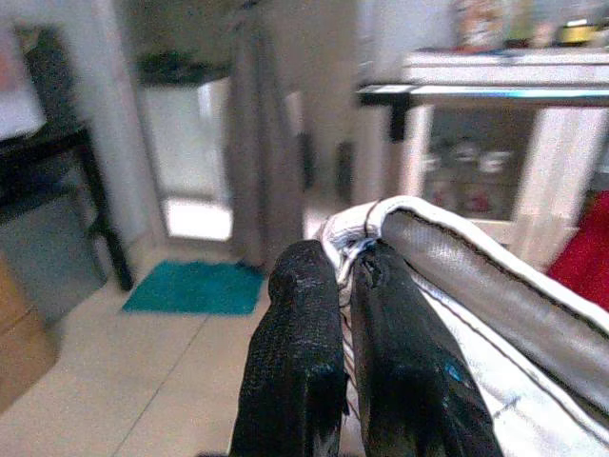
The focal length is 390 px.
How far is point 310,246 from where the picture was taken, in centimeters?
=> 8.6 cm
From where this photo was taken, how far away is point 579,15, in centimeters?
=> 96.0 cm
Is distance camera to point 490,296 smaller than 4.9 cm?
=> no
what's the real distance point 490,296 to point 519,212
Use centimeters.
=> 96.1 cm
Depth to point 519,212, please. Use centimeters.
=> 93.3 cm
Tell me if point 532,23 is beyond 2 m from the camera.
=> no
